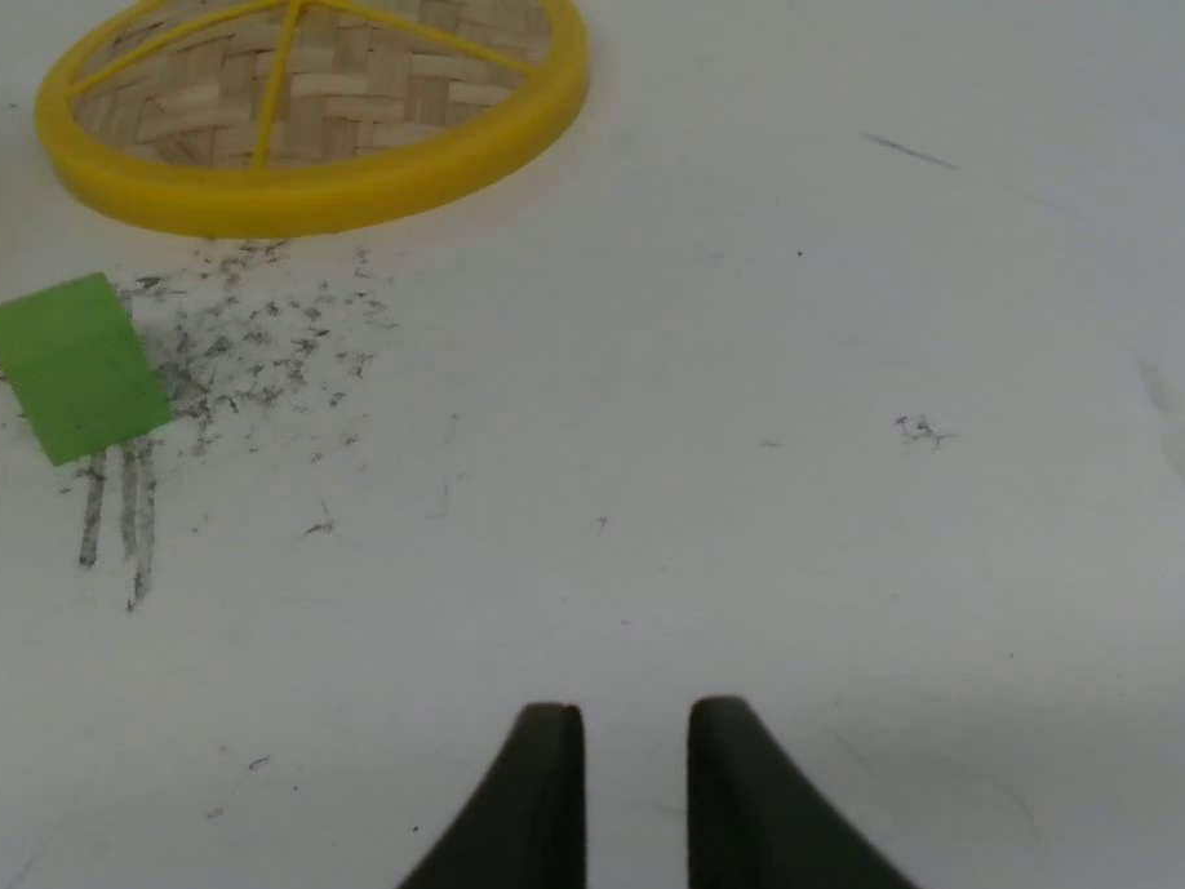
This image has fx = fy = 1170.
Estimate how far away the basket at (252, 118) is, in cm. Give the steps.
Actual span ≈ 20.8 cm
Edge pixels: (38, 118), (572, 118)
Span in pixels = 572 − 38 = 534 px
Depth = focal length × actual span / span in pixels = 1170 × 20.8 / 534 = 45.6 cm
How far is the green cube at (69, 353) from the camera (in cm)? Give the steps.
Actual span ≈ 4.7 cm
Edge pixels: (42, 291), (110, 446)
Span in pixels = √((110 − 42)² + (446 − 291)²) = 169 px
Depth = focal length × actual span / span in pixels = 1170 × 4.7 / 169 = 32.5 cm
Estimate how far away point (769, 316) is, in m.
0.364
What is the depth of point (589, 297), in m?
0.380
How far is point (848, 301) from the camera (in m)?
0.367
